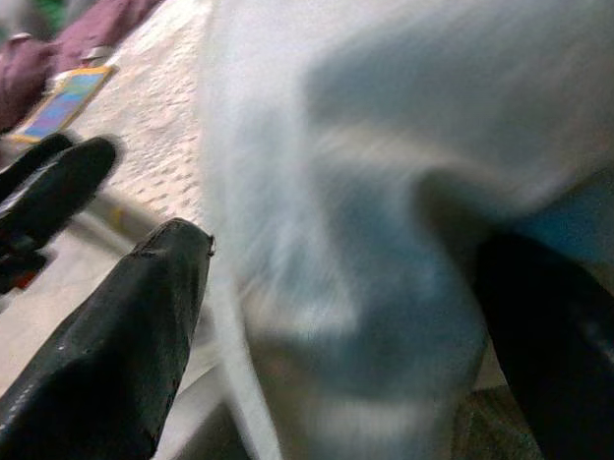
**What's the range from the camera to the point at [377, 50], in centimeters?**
~7.0 cm

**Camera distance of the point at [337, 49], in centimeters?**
~7.4 cm

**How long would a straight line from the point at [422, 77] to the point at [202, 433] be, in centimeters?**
~31.9 cm

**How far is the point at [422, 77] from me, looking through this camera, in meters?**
~0.068 m

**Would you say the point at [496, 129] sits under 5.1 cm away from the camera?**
No

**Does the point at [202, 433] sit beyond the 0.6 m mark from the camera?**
No

